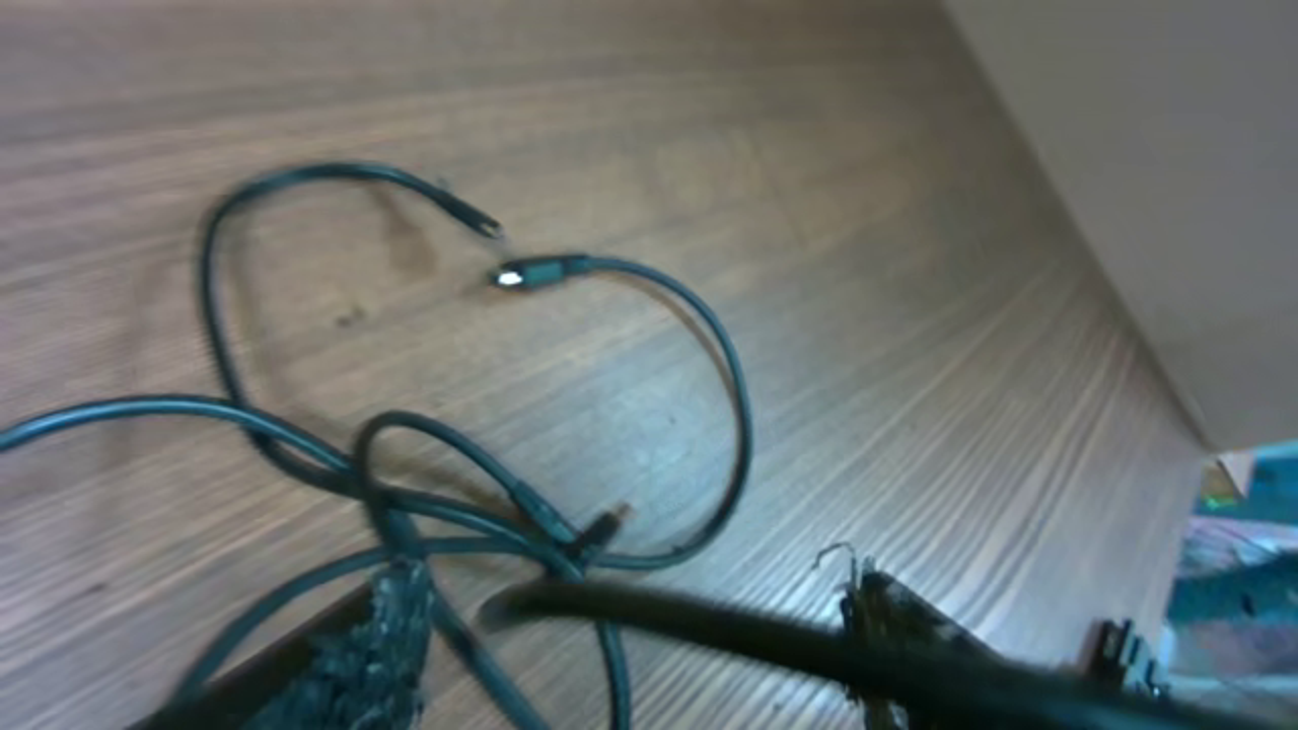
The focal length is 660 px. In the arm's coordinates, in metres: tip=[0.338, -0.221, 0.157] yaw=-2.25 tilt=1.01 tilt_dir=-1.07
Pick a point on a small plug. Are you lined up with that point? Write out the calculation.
Small plug: at (538, 272)
Spot straight below the gripper: (395, 641)
Gap right in the picture ~ 0.036 m
Gap up in the picture ~ 0.158 m
Picture right, in the arm's axes = (cos(yaw), sin(yaw)) = (cos(-2.25), sin(-2.25)) = (-0.628, -0.778)
Picture up, in the arm's axes = (-sin(yaw), cos(yaw)) = (0.778, -0.628)
Move = gap right * picture right + gap up * picture up = 0.036 * (-0.628, -0.778) + 0.158 * (0.778, -0.628) = (0.100, -0.127) m
New position = tip + move = (0.338, -0.221) + (0.100, -0.127) = (0.438, -0.348) m
Distance to move = sqrt(0.100**2 + (-0.127)**2) = 0.162 m
Lined up (within 0.02 m)? 0.162 >= 0.02, so no
